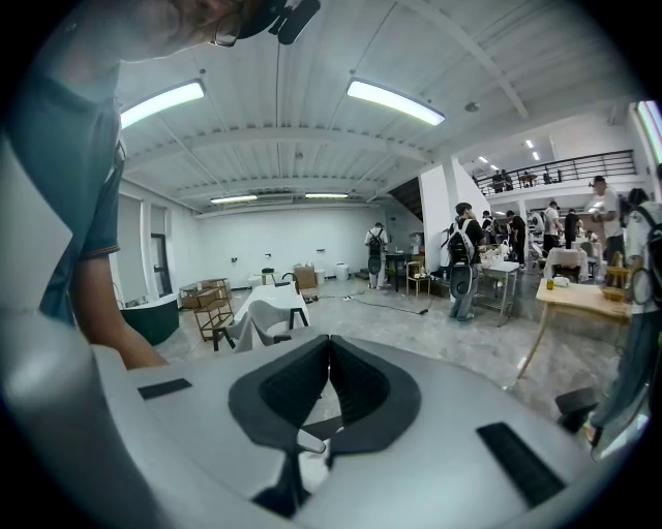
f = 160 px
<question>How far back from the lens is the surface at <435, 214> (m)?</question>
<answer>3.02</answer>
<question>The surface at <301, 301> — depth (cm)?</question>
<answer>182</answer>
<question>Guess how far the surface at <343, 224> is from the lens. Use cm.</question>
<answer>473</answer>
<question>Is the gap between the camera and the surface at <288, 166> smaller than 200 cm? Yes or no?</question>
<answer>No</answer>
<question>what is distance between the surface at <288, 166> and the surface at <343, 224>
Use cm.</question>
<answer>240</answer>
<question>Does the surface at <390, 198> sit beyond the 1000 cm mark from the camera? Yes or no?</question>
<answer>No</answer>
